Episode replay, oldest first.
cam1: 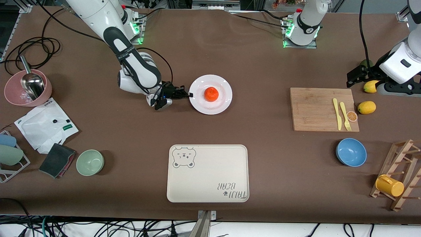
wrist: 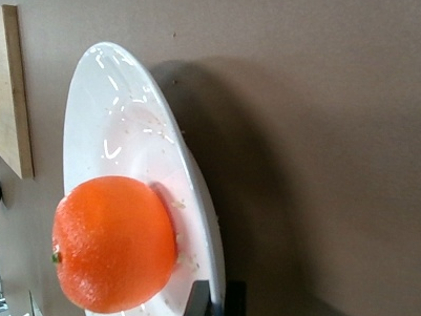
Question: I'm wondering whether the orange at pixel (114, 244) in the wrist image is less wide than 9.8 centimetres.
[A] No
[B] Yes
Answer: [B] Yes

